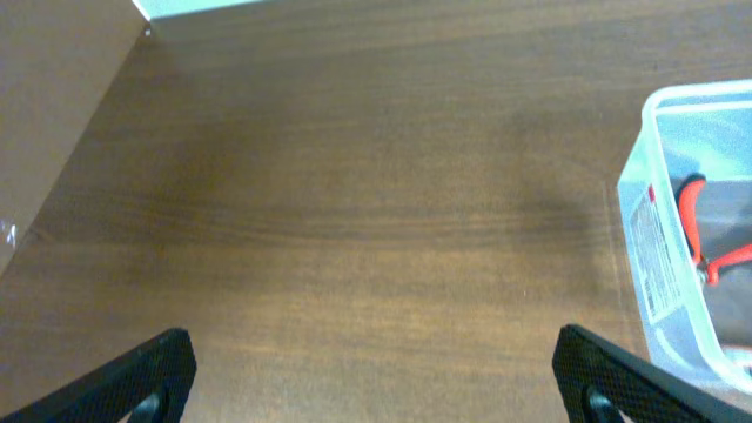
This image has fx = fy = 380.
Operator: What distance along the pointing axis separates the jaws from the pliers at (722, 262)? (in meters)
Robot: 0.161 meters in the pointing direction.
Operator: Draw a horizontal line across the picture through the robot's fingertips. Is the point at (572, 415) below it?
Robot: Yes.
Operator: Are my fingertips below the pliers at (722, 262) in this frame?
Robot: Yes.
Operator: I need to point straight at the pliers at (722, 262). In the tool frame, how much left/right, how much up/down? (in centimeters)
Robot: It's 25.1 centimeters right and 8.1 centimeters down in the gripper's frame.
